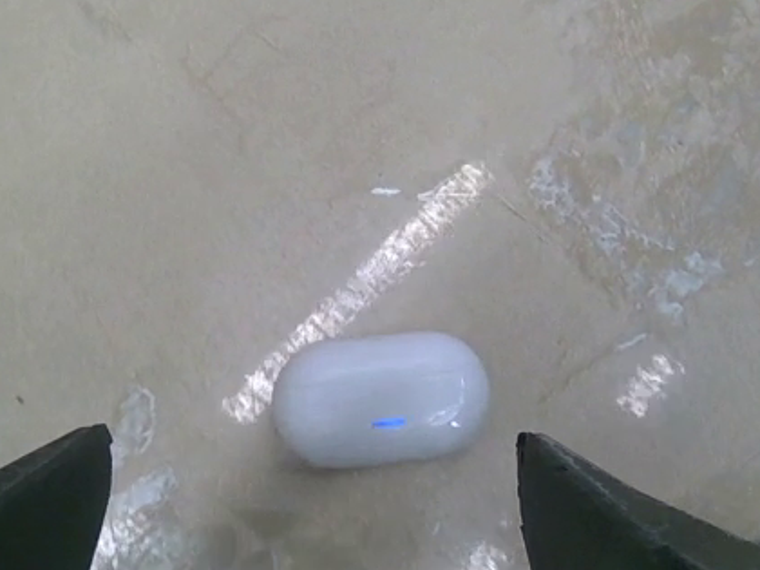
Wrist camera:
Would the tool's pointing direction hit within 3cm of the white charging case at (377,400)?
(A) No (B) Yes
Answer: A
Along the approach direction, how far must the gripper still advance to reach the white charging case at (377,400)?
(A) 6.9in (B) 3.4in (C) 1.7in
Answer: C
